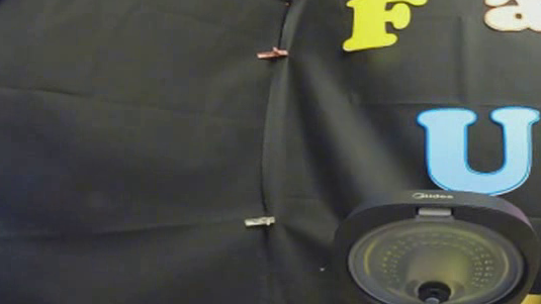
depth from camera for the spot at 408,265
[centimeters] Around 36.3 centimeters.
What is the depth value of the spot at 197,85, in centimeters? Around 102.7 centimeters.
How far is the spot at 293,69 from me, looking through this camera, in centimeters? Around 118.5 centimeters.
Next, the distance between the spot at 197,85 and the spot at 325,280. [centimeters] Around 90.4 centimeters.
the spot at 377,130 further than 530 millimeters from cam Yes.
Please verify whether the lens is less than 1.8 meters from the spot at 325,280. Yes.
